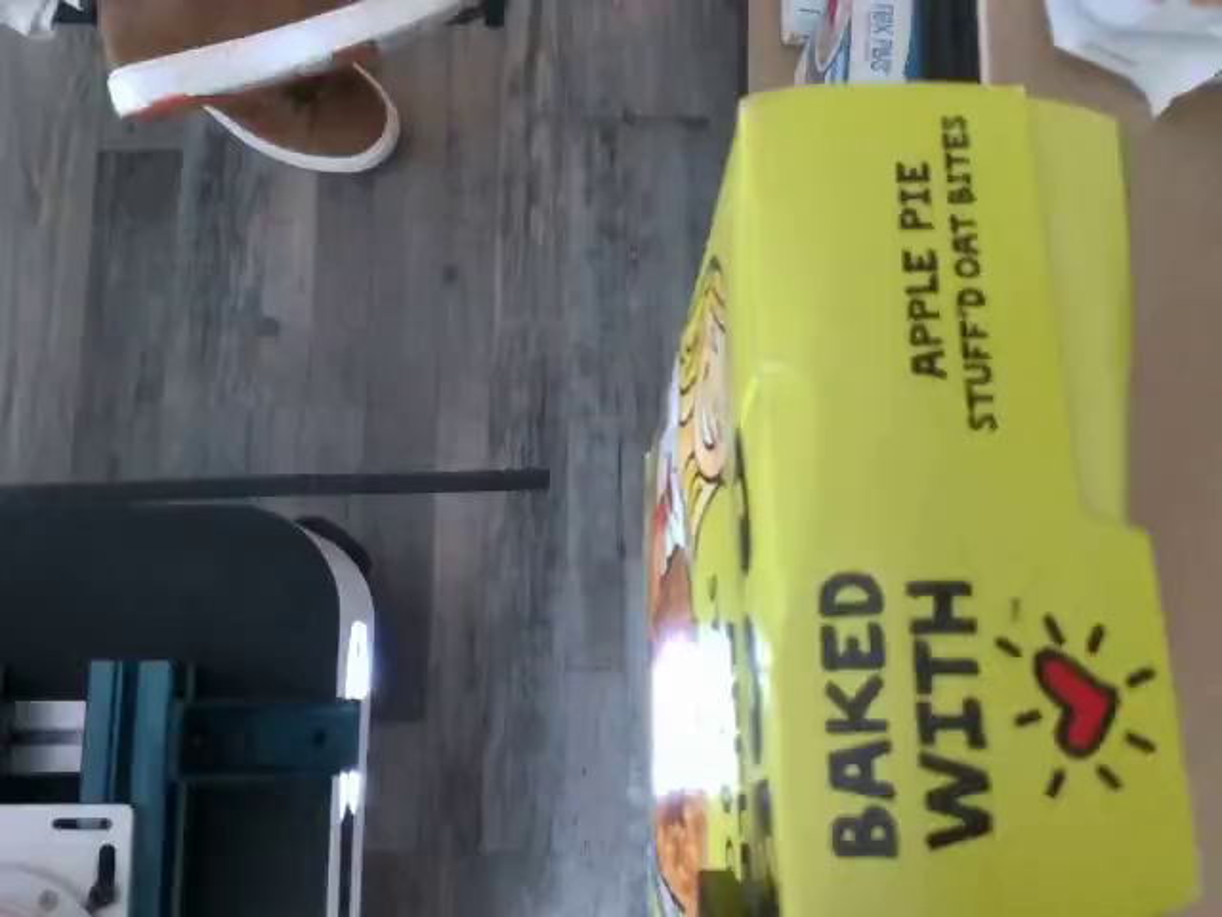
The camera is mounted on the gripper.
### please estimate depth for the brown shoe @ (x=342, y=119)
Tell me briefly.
It's about 41.6 inches away.

